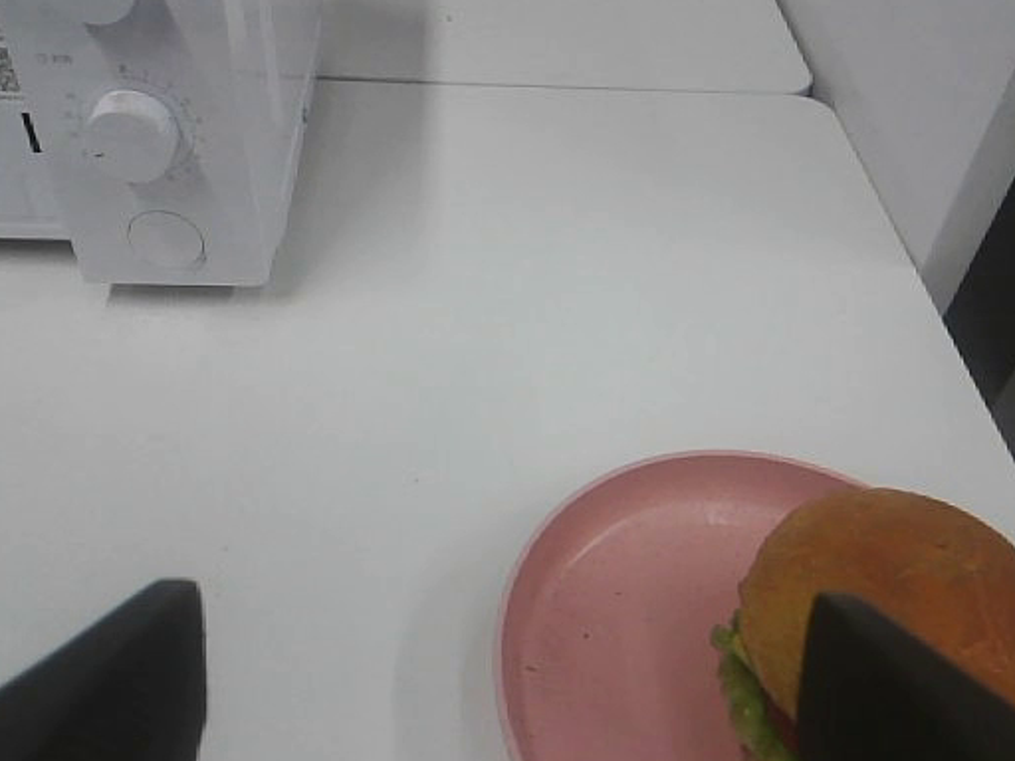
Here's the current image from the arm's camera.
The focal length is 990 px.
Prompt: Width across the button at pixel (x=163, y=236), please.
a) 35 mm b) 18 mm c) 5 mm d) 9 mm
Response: a

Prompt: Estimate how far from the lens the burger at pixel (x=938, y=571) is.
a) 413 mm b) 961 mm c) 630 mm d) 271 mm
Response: d

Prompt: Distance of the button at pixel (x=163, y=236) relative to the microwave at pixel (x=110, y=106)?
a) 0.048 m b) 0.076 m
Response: b

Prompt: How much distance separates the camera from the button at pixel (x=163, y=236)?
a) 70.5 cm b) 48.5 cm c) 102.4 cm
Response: b

